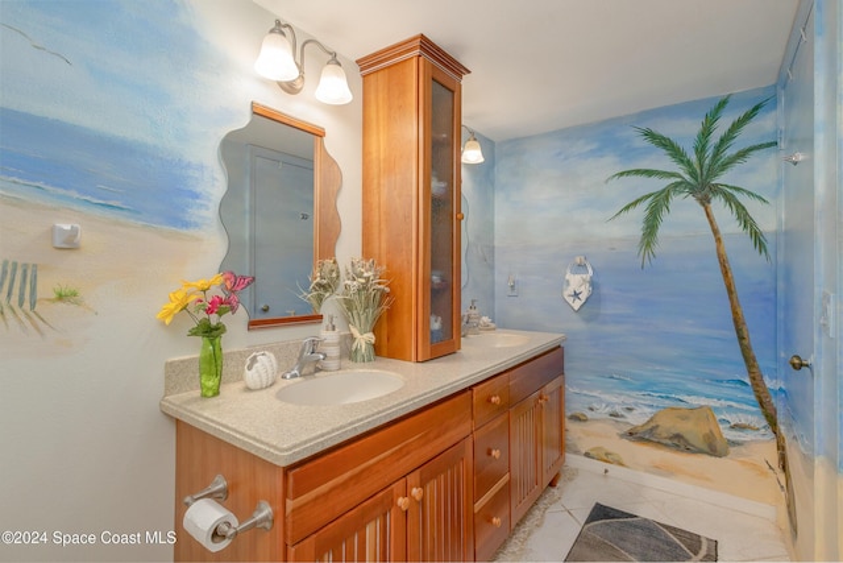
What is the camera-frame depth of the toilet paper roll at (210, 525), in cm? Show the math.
Opposite edges: (188, 507), (231, 541)
Physical span across the view ≈ 12.3 cm
Apparent span = √((231 - 188)² + (541 - 507)²) = 55 px
Focal length ≈ 390 px
Distance = focal length × physical span / apparent span = 390 × 12.3 / 55 = 87.2 cm
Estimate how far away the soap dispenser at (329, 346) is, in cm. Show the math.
Opposite edges: (328, 314), (330, 371)
Physical span across the view ≈ 23.0 cm
Apparent span = √((330 - 328)² + (371 - 314)²) = 57 px
Distance = focal length × physical span / apparent span = 390 × 23.0 / 57 = 157.4 cm
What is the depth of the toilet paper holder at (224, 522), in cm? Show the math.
Opposite edges: (183, 518), (273, 518)
Physical span across the view ≈ 20.6 cm
Apparent span = 273 - 183 = 90 px
Distance = focal length × physical span / apparent span = 390 × 20.6 / 90 = 89.3 cm
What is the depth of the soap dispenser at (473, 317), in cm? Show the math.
Opposite edges: (472, 298), (469, 335)
Physical span across the view ≈ 23.7 cm
Apparent span = √((472 - 469)² + (335 - 298)²) = 37 px
Distance = focal length × physical span / apparent span = 390 × 23.7 / 37 = 249.8 cm
